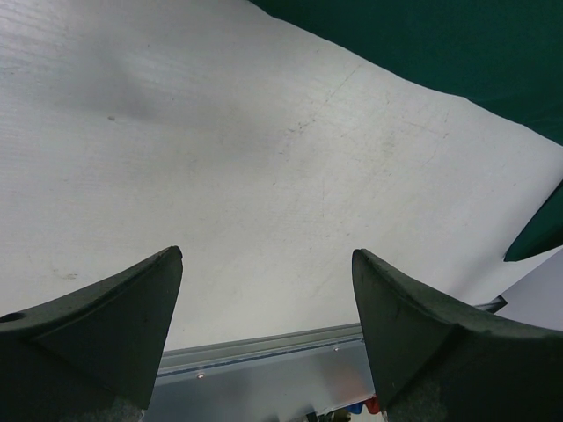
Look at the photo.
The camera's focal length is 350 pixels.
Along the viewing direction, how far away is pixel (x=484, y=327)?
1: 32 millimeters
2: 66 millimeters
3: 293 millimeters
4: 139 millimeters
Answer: 2
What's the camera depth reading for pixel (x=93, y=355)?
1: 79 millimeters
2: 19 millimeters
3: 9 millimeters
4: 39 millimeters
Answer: 1
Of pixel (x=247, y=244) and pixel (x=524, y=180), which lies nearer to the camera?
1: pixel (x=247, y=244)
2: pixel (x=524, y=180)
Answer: 1
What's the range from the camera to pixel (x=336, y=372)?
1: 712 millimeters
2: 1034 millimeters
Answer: 1
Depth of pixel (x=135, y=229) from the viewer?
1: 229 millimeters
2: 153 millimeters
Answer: 1
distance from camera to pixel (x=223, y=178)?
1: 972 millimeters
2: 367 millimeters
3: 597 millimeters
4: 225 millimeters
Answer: 4
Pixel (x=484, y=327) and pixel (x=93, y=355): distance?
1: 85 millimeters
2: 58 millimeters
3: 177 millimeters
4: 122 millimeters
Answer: 1
